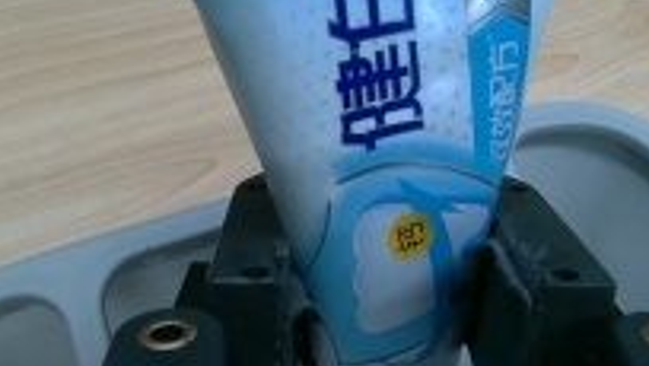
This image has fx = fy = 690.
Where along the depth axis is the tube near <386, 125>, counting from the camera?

0.079 meters.

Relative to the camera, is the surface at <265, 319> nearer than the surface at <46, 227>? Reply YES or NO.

YES.

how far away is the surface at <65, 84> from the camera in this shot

0.274 meters.

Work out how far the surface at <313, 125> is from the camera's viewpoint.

0.079 meters.

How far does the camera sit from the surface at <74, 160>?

0.255 meters.

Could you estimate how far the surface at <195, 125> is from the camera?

0.268 meters.

